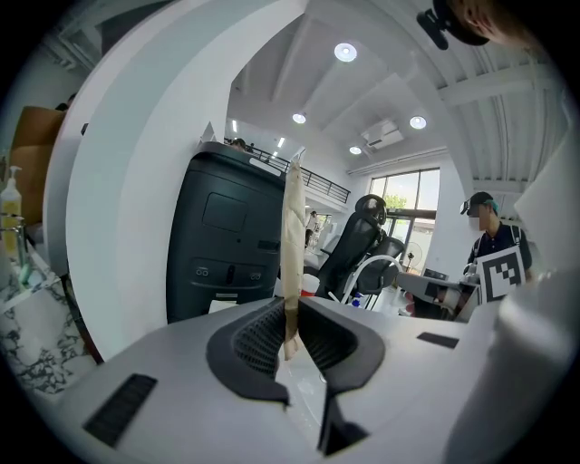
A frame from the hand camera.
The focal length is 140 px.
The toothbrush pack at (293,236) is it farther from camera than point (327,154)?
No

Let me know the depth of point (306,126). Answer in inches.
Point (306,126) sits about 181.5 in away.

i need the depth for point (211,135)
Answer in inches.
Depth: 65.8 in.

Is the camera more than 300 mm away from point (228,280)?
Yes

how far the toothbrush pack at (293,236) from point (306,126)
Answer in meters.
I get 6.215 m.

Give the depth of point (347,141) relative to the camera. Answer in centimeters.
Point (347,141) sits about 474.3 cm away.

